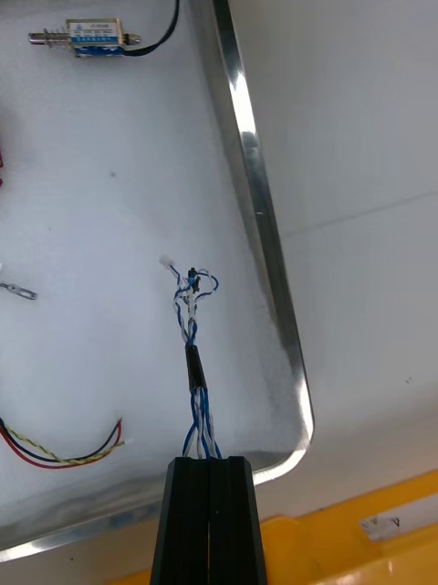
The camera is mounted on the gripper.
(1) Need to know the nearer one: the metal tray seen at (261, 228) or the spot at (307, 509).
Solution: the metal tray seen at (261, 228)
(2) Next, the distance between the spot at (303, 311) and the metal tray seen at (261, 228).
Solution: 7.7 cm
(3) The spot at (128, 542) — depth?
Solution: 28.0 cm
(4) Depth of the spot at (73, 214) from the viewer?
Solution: 22.6 cm
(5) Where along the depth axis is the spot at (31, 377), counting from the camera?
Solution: 24.0 cm
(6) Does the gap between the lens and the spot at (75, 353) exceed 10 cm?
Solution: yes
